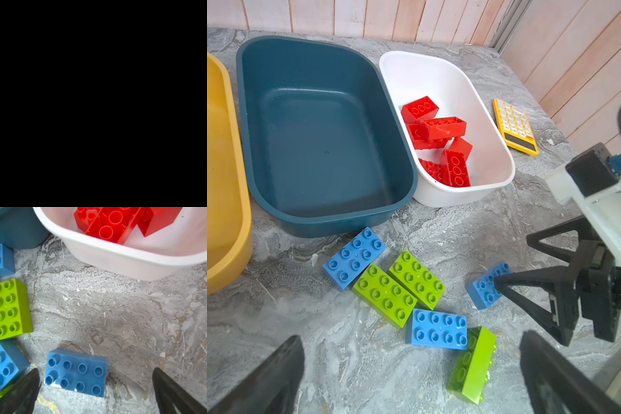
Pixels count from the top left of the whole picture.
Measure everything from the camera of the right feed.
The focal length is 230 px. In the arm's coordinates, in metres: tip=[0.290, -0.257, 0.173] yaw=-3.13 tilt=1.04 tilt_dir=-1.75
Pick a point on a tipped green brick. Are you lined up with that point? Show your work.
Tipped green brick: at (470, 366)
Spot straight below the gripper: (357, 357)
Offset right in the picture ≈ 0.106 m
Offset up in the picture ≈ -0.007 m
Picture right, in the arm's axes = (cos(yaw), sin(yaw)) = (cos(-3.13), sin(-3.13)) = (-1.000, -0.012)
Picture up, in the arm's axes = (-sin(yaw), cos(yaw)) = (0.012, -1.000)
Move = offset right × picture right + offset up × picture up = 0.106 × (-1.000, -0.012) + (-0.007) × (0.012, -1.000) = (-0.106, 0.006) m
Target = tip + move = (0.290, -0.257) + (-0.106, 0.006) = (0.184, -0.251) m
Length of the move = √((-0.106)² + 0.006²) = 0.106 m
Lined up (within 0.02 m)? 0.106 ≥ 0.02, so no
